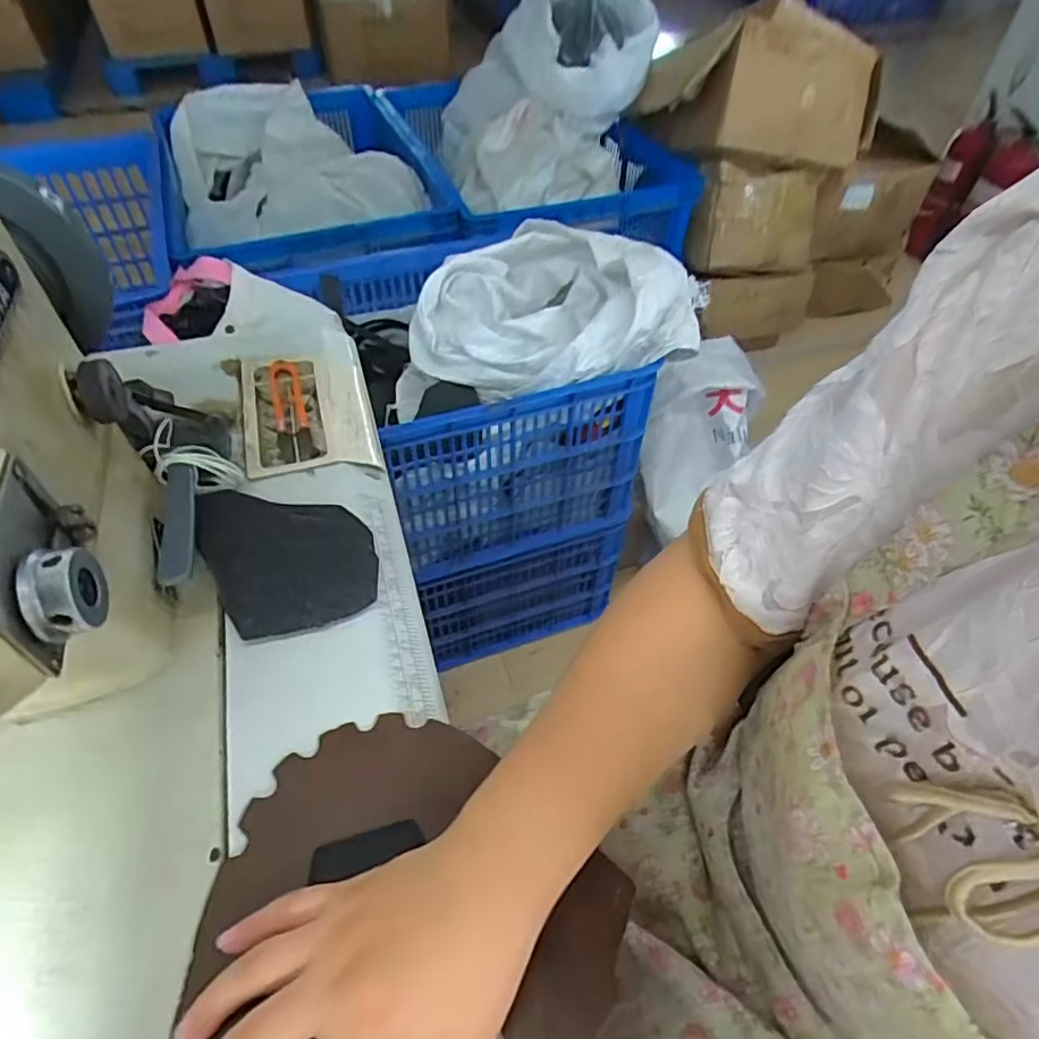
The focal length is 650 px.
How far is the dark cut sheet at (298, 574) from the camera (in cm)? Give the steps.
Edges: (203, 560), (379, 561)
Physical size: about 12.1 cm
Size in pixels = sqrt((379 - 203)^2 + (561 - 560)^2) = 176 px
Depth = focal length * physical size / size in pixels = 650 * 12.1 / 176 = 44.7 cm
